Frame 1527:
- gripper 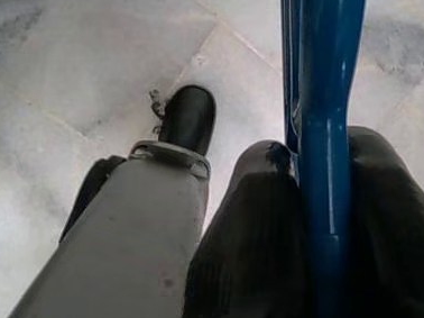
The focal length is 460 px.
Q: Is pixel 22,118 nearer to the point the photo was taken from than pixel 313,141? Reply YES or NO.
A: NO
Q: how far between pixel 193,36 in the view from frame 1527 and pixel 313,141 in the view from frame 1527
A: 57.5 centimeters
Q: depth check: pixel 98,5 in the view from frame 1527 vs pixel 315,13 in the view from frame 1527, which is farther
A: pixel 98,5 in the view from frame 1527
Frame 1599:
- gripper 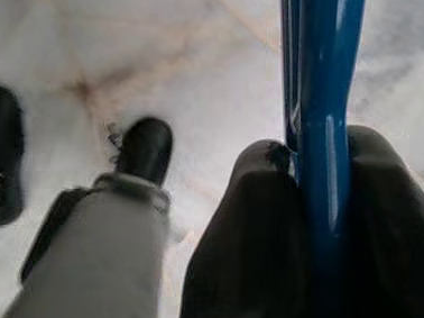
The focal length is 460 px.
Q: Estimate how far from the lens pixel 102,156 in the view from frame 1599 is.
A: 65.6 centimeters
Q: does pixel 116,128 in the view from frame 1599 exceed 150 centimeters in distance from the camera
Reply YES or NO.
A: NO
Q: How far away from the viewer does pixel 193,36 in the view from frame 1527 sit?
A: 61.7 centimeters
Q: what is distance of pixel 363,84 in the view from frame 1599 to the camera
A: 64.8 centimeters
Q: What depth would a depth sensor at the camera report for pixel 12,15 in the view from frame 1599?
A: 60.5 centimeters
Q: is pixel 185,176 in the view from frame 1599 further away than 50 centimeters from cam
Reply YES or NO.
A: YES
